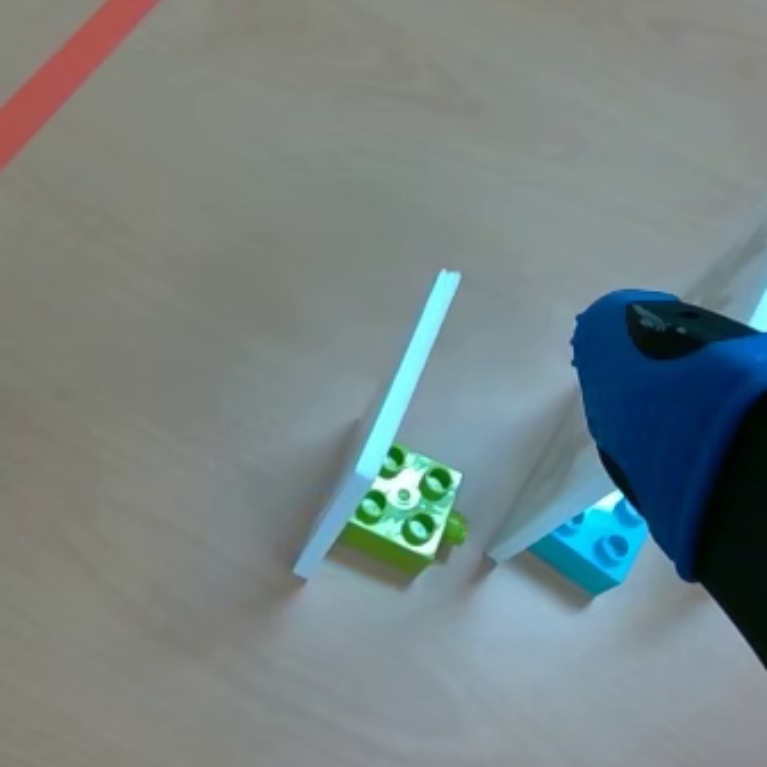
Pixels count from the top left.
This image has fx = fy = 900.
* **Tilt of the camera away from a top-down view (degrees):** 27
